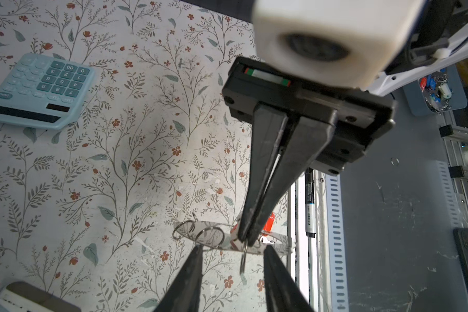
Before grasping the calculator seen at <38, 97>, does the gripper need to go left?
yes
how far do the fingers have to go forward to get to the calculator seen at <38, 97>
Close to 257 millimeters.
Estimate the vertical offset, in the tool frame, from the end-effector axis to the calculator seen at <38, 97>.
You'd move 35 millimeters up.
